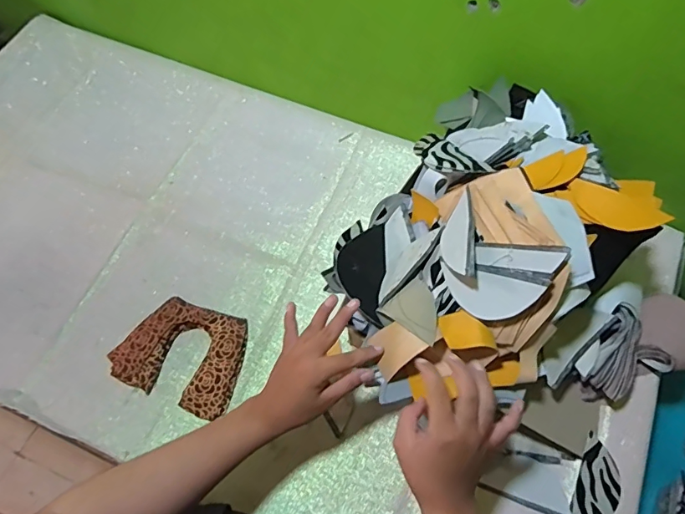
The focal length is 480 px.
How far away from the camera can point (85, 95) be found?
871 mm

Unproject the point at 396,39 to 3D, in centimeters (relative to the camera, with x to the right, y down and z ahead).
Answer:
(7.2, -28.0, 60.9)

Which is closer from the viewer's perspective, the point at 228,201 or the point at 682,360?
the point at 682,360

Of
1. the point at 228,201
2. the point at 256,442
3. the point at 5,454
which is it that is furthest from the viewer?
the point at 5,454

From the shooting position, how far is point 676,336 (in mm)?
564

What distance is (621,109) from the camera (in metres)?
0.560

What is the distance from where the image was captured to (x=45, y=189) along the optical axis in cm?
77.6

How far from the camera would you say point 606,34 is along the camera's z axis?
1.629ft

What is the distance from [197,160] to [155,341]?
0.310 meters

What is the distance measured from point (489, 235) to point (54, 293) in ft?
1.987

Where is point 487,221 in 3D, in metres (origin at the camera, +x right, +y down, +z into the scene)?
(0.149, -0.036, 0.474)

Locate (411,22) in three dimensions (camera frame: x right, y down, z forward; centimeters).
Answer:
(8.7, -28.9, 58.3)

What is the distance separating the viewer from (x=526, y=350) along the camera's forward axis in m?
0.485

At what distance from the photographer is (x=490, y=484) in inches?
22.04

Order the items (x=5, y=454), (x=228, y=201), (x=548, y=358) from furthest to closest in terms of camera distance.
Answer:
(x=5, y=454) → (x=228, y=201) → (x=548, y=358)

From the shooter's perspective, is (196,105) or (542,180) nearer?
(542,180)

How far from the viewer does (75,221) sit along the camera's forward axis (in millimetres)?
750

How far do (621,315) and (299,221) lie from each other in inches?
18.17

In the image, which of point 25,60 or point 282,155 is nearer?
point 282,155

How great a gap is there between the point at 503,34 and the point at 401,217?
24.7cm

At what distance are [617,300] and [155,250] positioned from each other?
0.633 m

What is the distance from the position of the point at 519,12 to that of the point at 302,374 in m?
0.457

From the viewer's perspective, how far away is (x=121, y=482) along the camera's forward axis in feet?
1.358
